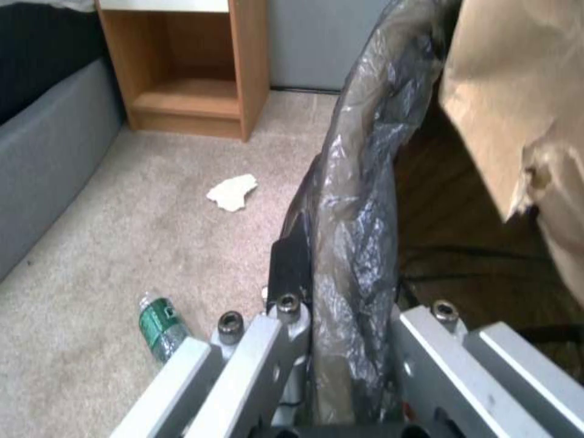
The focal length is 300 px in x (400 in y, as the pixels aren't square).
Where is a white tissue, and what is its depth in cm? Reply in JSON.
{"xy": [228, 193], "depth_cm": 75.5}
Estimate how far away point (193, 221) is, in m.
0.702
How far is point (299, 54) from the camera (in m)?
1.089
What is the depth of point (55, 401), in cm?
44.9
